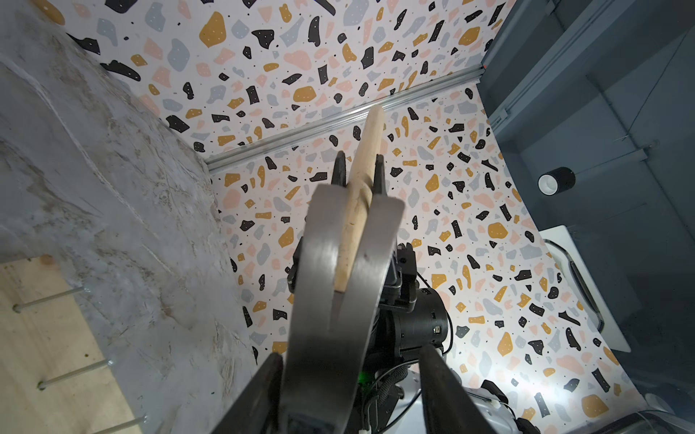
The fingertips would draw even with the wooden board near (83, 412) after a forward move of 4 centimetres.
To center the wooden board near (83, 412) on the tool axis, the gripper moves 20 centimetres left and 11 centimetres down.
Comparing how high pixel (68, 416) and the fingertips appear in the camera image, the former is lower.
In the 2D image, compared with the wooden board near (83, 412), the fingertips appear higher.
